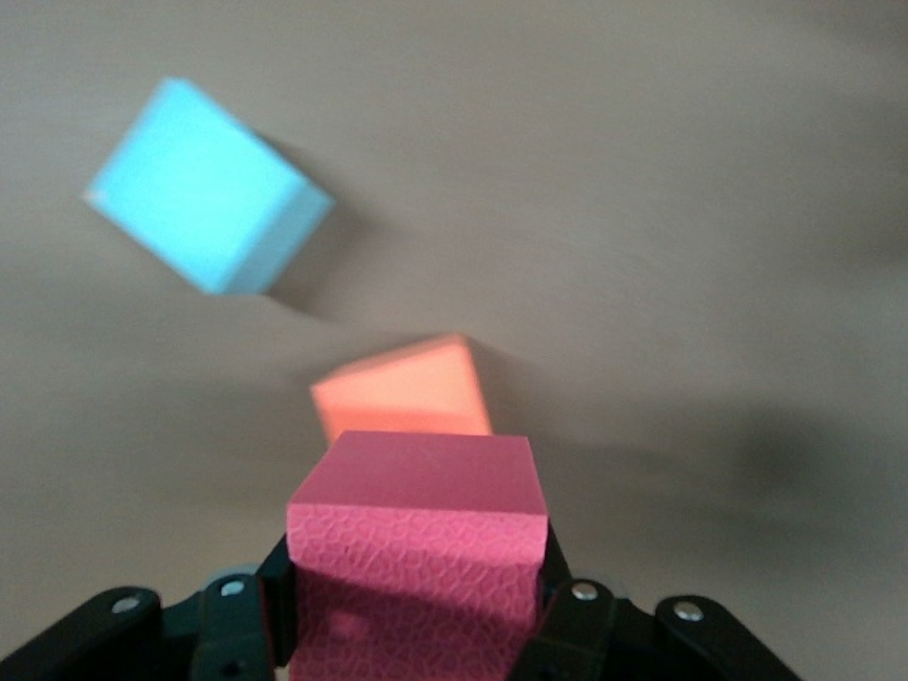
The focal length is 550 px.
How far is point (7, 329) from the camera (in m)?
0.272
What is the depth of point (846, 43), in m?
0.267
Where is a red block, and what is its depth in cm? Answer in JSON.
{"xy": [420, 546], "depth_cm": 12.1}
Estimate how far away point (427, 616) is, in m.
0.124
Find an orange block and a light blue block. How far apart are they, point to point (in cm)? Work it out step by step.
Orange block: at (402, 397), depth: about 21.7 cm
Light blue block: at (206, 189), depth: about 21.1 cm
Difference in the image plane: about 11.1 cm
Depth difference = 21.7 - 21.1 = 0.6 cm
Straight-line distance = sqrt(difference in the image plane^2 + depth difference^2) = sqrt(11.1^2 + 0.6^2) = 11.1 cm
